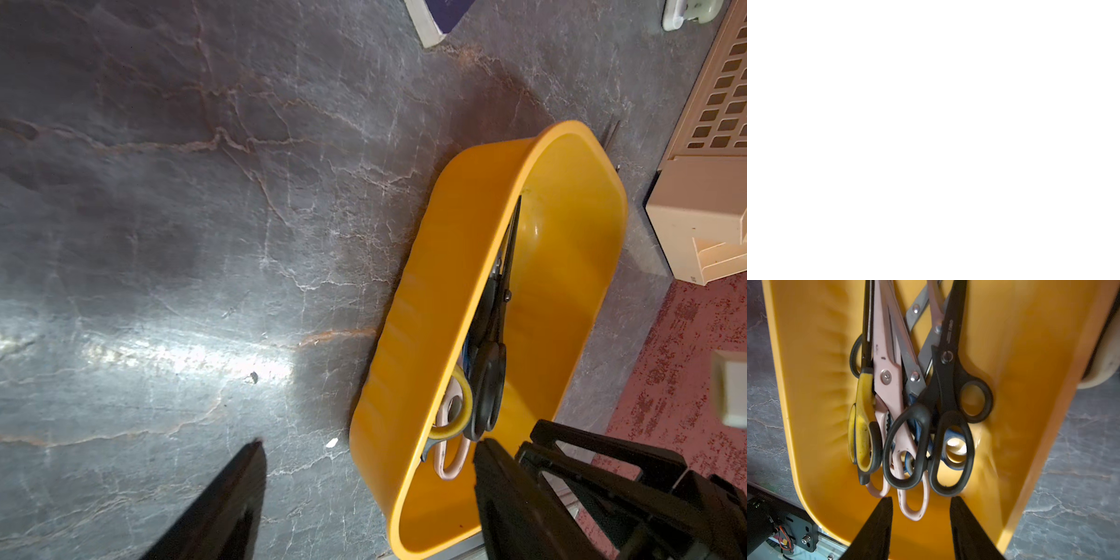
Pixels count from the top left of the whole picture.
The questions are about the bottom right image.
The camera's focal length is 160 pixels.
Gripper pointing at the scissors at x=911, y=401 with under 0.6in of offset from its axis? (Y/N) N
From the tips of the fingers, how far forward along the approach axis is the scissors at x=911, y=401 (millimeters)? 66
